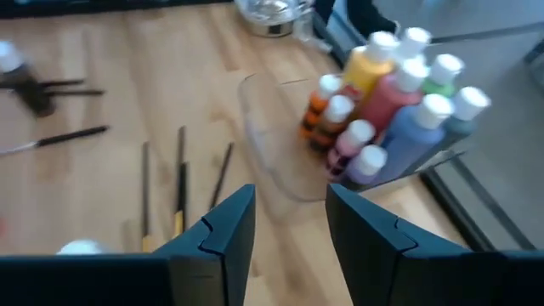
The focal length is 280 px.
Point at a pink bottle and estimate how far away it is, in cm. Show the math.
Position in the image: (395, 93)
Endpoints: (381, 78), (404, 105)
Apparent size = √((404 − 381)² + (105 − 78)²) = 35 px
True size ≈ 4.0 cm
Distance = focal length × true size / apparent size = 280 × 4.0 / 35 = 32.0 cm
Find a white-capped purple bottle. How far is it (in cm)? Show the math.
Position in the image: (414, 134)
Endpoints: (393, 121), (422, 156)
Apparent size = √((422 − 393)² + (156 − 121)²) = 45 px
True size ≈ 4.6 cm
Distance = focal length × true size / apparent size = 280 × 4.6 / 45 = 28.6 cm
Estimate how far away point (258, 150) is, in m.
0.40
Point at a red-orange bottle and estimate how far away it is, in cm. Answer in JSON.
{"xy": [329, 81], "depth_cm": 34.4}
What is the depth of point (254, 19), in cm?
51.4
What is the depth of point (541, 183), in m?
1.58
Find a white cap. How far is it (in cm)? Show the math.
Position in the image: (471, 100)
Endpoints: (455, 116), (481, 91)
Apparent size = √((481 − 455)² + (116 − 91)²) = 36 px
True size ≈ 3.6 cm
Distance = focal length × true size / apparent size = 280 × 3.6 / 36 = 28.0 cm
